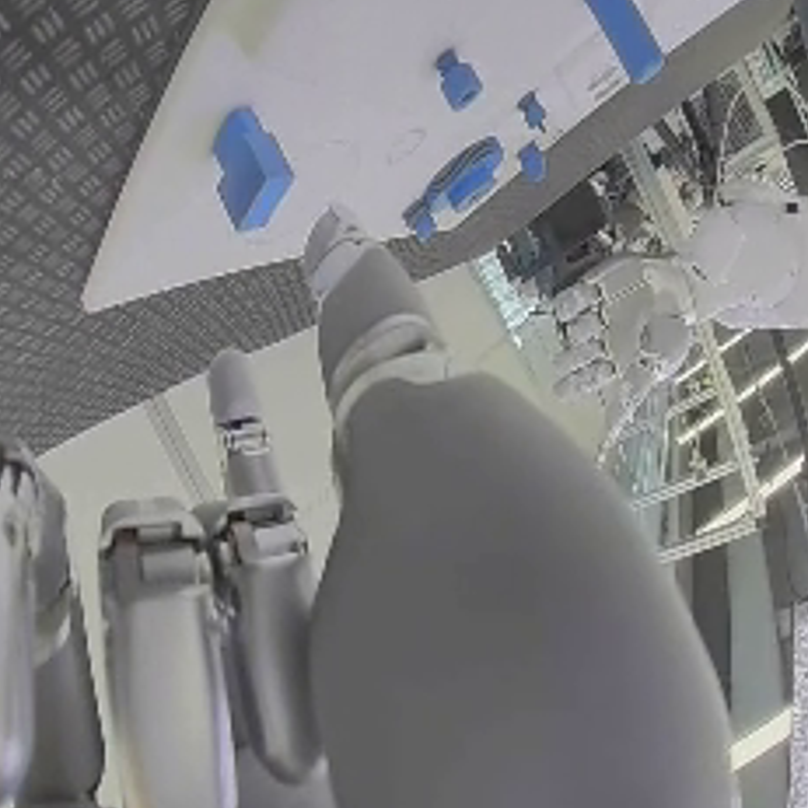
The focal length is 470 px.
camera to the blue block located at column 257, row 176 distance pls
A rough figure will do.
Roughly 13 cm.
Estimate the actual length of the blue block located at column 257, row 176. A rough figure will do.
Somewhere around 3 cm.
